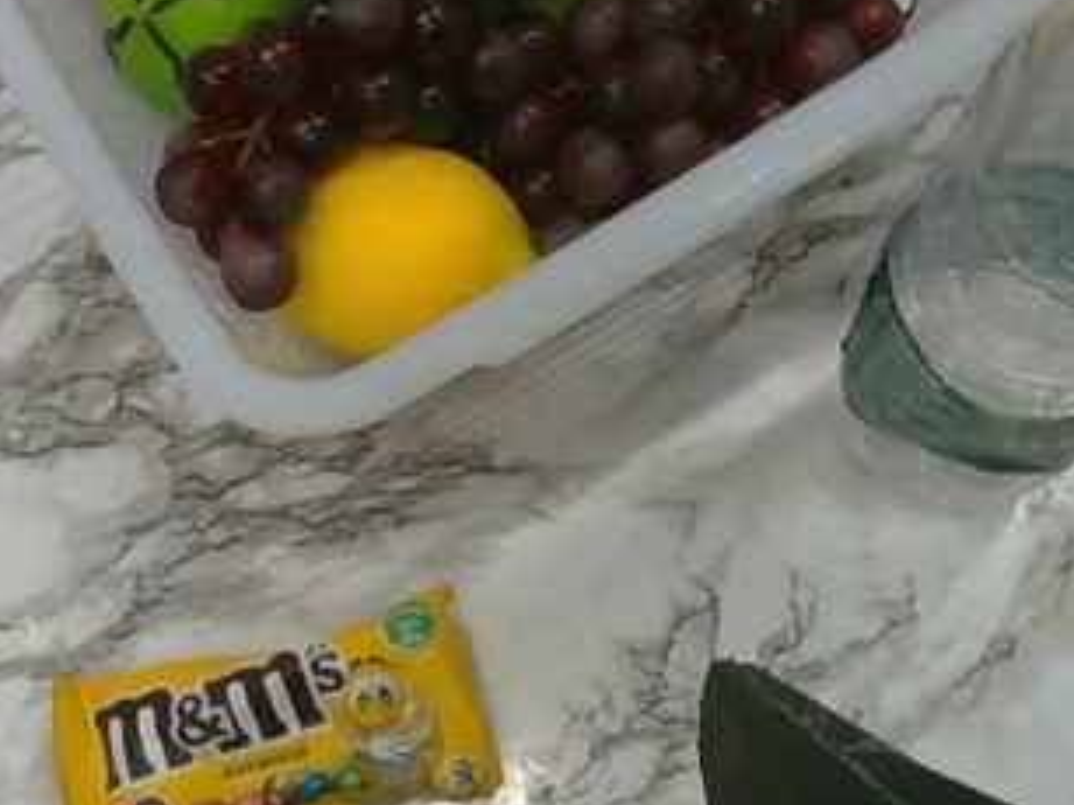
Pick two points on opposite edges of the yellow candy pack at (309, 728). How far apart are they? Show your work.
Actual size ≈ 12.2 cm
Edge pixels: (64, 788), (476, 688)
Size in the image = sqrt((476 - 64)^2 + (788 - 688)^2) = 424 px
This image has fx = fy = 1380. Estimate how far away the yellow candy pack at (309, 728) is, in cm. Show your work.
Distance = focal length * actual size / size in the image = 1380 * 12.2 / 424 = 39.7 cm
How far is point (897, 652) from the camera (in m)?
0.387
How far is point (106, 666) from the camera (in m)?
0.422
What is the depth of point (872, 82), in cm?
32.2
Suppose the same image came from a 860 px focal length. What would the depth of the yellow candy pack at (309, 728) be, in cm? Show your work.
Distance = focal length * actual size / size in the image = 860 * 12.2 / 424 = 24.7 cm
